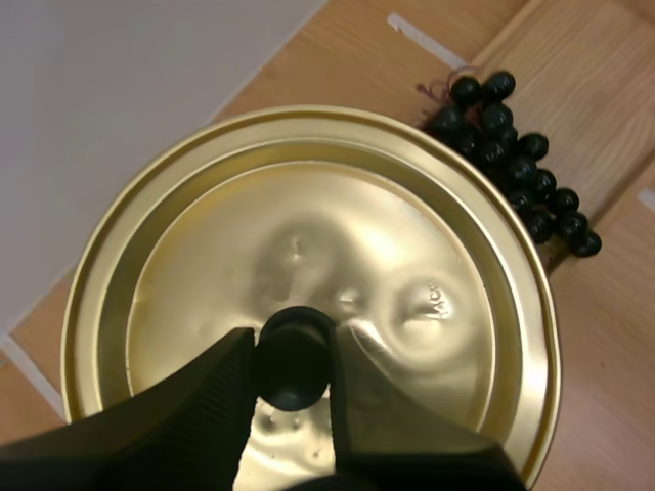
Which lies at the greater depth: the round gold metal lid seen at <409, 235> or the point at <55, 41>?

The point at <55, 41>

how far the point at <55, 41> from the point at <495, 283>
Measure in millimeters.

490 millimeters

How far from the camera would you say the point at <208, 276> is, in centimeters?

14.8 centimeters

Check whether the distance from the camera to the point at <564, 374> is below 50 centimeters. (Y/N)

Y

